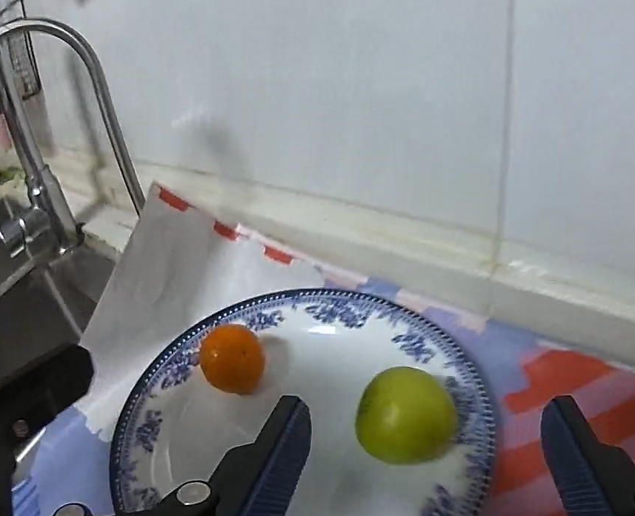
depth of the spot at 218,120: 35.3 centimeters
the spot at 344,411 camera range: 24.6 centimeters
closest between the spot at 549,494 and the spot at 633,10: the spot at 633,10
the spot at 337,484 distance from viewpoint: 21.1 centimeters
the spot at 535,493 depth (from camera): 18.3 centimeters
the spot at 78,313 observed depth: 41.2 centimeters
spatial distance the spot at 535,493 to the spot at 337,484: 9.9 centimeters
